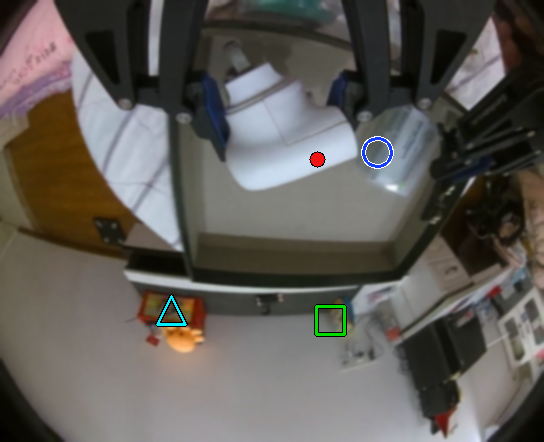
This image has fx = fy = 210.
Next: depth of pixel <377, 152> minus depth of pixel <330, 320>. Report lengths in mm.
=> My estimate is -942 mm.
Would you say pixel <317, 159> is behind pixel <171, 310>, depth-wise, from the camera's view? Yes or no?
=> No
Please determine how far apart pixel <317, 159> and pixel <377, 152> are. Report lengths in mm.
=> I'd say 112 mm.
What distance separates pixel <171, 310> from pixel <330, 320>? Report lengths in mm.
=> Somewhere around 895 mm.
